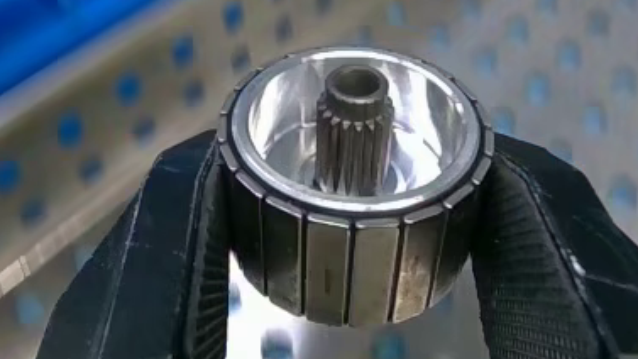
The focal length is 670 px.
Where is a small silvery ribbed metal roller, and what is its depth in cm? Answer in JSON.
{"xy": [359, 148], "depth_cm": 8.4}
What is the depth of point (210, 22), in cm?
15.3
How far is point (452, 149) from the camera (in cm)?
8.7
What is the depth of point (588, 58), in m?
0.169
